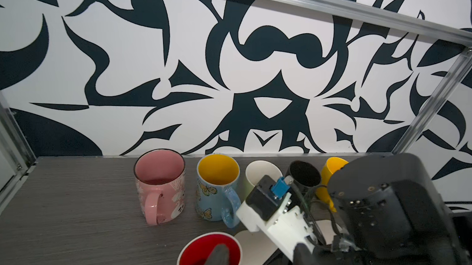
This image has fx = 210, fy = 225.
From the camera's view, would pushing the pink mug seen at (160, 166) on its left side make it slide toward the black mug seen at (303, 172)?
yes
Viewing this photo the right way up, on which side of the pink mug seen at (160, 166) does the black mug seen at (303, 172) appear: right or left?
right
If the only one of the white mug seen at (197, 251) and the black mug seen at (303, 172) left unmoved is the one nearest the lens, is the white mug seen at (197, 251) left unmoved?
yes
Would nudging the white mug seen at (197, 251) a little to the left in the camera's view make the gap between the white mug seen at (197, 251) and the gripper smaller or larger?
larger
